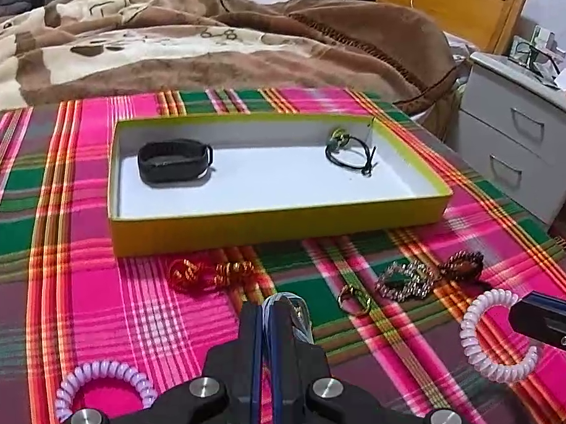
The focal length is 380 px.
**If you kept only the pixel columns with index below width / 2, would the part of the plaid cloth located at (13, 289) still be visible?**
yes

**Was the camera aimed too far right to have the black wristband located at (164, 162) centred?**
yes

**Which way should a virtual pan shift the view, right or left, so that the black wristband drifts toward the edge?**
right

